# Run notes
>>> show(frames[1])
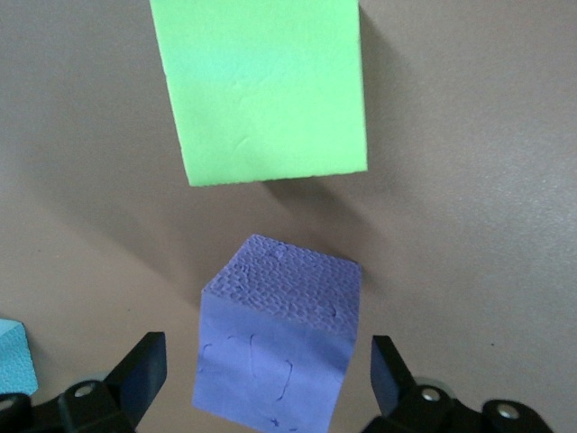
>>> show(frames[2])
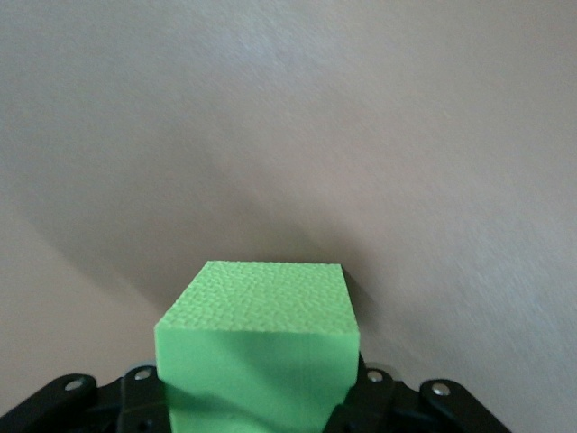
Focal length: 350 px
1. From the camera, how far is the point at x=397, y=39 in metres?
0.141 meters
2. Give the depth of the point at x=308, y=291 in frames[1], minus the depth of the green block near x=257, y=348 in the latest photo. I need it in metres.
0.046 meters
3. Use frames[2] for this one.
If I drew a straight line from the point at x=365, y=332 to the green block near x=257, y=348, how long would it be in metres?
0.080 meters
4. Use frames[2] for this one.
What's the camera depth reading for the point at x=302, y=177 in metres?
0.157 meters
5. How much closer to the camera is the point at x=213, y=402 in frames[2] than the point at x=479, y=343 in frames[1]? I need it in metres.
0.074 meters
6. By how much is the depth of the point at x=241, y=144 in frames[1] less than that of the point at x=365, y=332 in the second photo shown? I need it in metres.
0.056 meters
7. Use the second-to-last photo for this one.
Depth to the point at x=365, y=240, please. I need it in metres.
0.175 meters
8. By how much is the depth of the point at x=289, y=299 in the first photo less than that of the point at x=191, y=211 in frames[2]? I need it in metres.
0.029 meters
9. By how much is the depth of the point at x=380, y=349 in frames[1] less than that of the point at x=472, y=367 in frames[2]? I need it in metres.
0.023 meters
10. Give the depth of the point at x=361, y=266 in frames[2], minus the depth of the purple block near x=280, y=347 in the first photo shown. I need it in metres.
0.028 meters
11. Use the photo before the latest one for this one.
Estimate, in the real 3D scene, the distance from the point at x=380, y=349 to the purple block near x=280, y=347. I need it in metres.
0.039 meters
